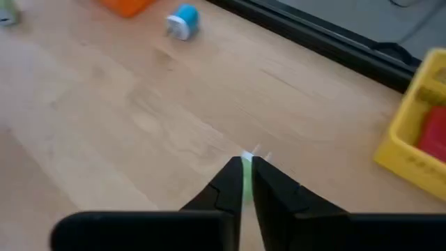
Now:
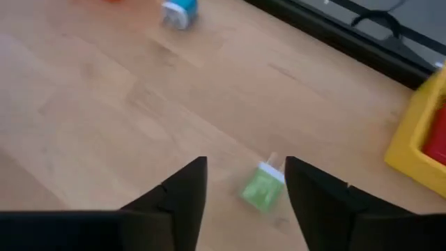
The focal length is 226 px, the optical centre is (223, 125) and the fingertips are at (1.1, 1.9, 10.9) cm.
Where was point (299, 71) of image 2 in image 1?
[291, 76]
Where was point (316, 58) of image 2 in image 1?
[308, 65]
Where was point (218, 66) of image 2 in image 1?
[214, 71]
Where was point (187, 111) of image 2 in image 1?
[183, 110]
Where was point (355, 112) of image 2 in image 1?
[345, 113]
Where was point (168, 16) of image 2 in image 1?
[171, 27]
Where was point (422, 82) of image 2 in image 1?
[409, 83]
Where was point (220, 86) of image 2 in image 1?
[215, 88]
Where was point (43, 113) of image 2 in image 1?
[53, 107]
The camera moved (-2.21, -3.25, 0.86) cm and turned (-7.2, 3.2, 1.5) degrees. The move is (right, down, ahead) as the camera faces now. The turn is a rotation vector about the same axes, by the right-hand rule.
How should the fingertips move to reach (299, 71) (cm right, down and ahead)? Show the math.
Same point in image 1: (291, 76)
Lens distortion: small
With the camera's turn undone = (291, 76) rotated by (7.2, -3.2, -1.5) degrees = (278, 45)
Shift in y = 45 - 71 = -26 px
Pixels from centre = 45 - 125 = -80 px
Depth = (focal length · move down - pixels from centre · move ahead) / shift = (226 · (-3.25) - (-80) · 0.86) / (-26) = (-734.5 - (-68.8)) / (-26) = -665.7 / (-26) = 25.6 cm
Right of the camera = (x - centre x) · depth / focal length = (299 - 223) · 25.6 / 226 = 8.6 cm
Down from the camera = (y - centre y) · depth / focal length = (71 - 125) · 25.6 / 226 = -6.1 cm
From the fingertips = (right, down, depth) - fingertips = (8.6, -6.1, 25.6) - (1.1, 1.9, 10.9) = (7.5, -8.0, 14.7) cm
Between the fingers? no
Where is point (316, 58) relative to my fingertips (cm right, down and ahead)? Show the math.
Same point in image 1: (308, 65)
Lens distortion: small
With the camera's turn undone = (308, 65) rotated by (7.2, -3.2, -1.5) degrees = (295, 33)
Shift in y = 33 - 58 = -25 px
Pixels from centre = 33 - 125 = -92 px
Depth = (focal length · move down - pixels from centre · move ahead) / shift = (226 · (-3.25) - (-92) · 0.86) / (-25) = (-734.5 - (-79.12)) / (-25) = -655.38 / (-25) = 26.2 cm
Right of the camera ≈ 10.9 cm
Down from the camera ≈ -7.9 cm
From the fingertips = (right, down, depth) - fingertips = (10.9, -7.9, 26.2) - (1.1, 1.9, 10.9) = (9.8, -9.8, 15.3) cm
Between the fingers? no
